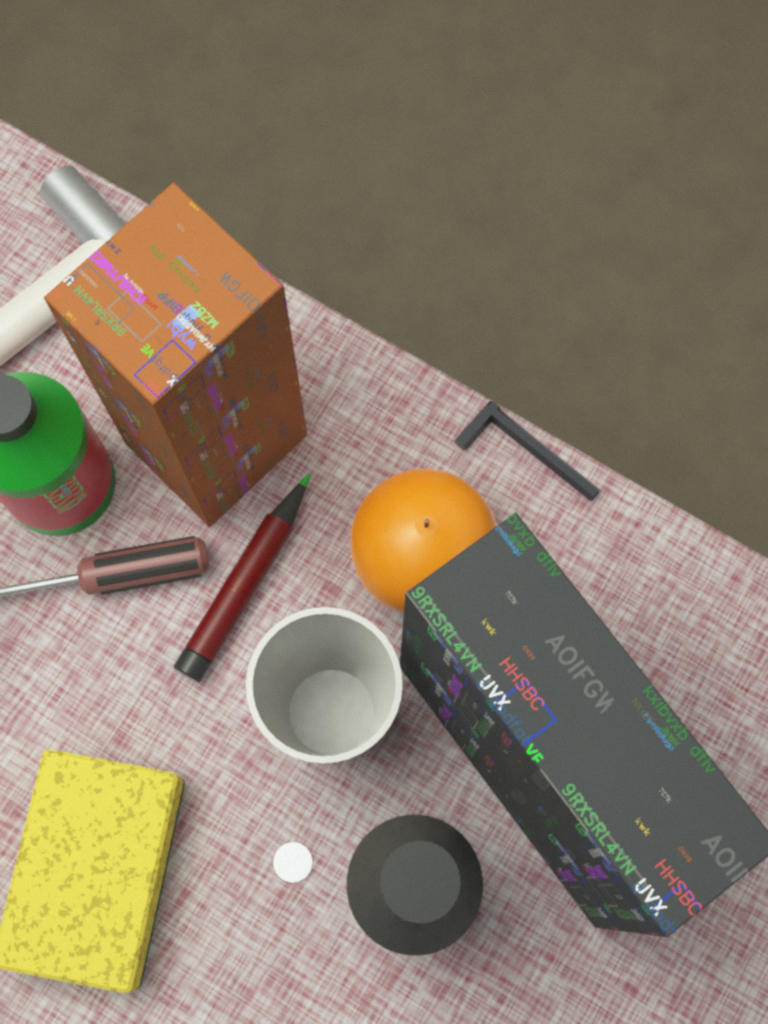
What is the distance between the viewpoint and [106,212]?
0.84m

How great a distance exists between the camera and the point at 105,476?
2.611 ft

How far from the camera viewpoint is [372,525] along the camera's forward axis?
75.3 cm

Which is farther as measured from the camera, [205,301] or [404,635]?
[404,635]

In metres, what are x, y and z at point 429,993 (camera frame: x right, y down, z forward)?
(0.024, 0.250, 0.754)

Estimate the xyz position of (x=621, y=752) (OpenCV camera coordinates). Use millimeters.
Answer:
(96, 97, 586)

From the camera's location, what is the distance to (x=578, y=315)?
1.61 meters

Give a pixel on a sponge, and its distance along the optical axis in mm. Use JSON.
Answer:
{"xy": [90, 871], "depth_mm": 738}

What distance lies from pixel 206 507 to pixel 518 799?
229mm

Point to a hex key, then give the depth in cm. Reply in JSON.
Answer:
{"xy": [528, 444], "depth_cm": 82.3}

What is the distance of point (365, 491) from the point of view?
824 mm

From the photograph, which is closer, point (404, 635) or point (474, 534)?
point (404, 635)

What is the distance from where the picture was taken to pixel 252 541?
801mm

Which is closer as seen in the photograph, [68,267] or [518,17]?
[68,267]

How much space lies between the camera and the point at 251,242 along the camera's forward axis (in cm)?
162.8

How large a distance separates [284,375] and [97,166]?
3.364ft

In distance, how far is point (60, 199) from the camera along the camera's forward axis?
0.84 m

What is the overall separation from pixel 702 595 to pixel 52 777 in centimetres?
36.5

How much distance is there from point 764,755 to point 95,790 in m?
0.36
